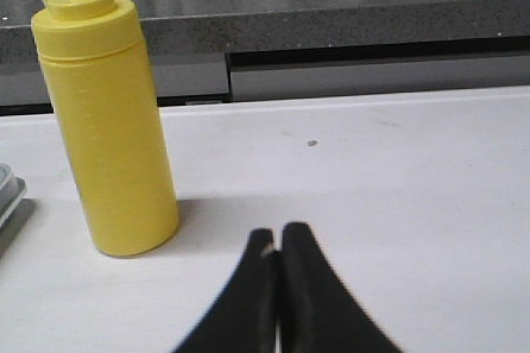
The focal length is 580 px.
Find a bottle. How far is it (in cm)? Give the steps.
Location: (86, 31)
Edges: (48, 88), (147, 60)
Span in pixels = √((147 − 48)² + (88 − 60)²) = 103 px
True span ≈ 5.9 cm
Depth = focal length × true span / span in pixels = 580 × 5.9 / 103 = 33.2 cm
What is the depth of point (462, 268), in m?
0.368
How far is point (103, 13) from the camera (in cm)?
33.5
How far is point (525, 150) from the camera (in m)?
0.482
